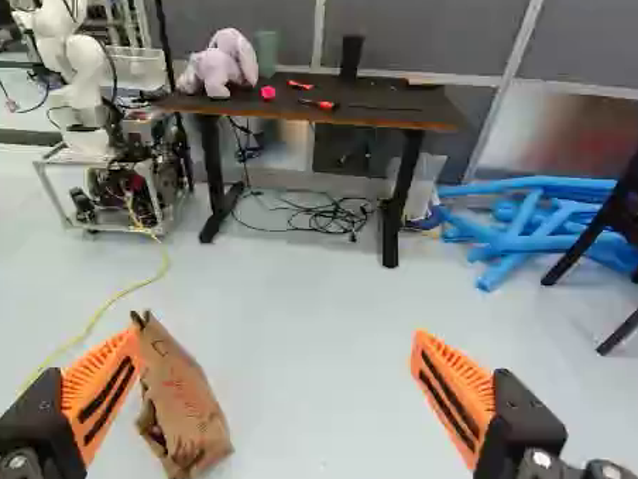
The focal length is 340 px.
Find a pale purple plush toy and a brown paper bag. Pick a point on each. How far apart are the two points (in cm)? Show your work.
Pale purple plush toy: pixel (227, 60), depth ≈ 129.1 cm
Brown paper bag: pixel (181, 420), depth ≈ 74.0 cm
Difference in the image plane ≈ 114.0 cm
Depth difference = 129.1 - 74.0 = 55.1 cm
Distance = sqrt(difference in the image plane^2 + depth difference^2) = sqrt(114.0^2 + 55.1^2) = 126.6 cm
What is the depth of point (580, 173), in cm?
170.1
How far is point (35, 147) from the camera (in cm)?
249.7
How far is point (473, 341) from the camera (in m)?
1.230
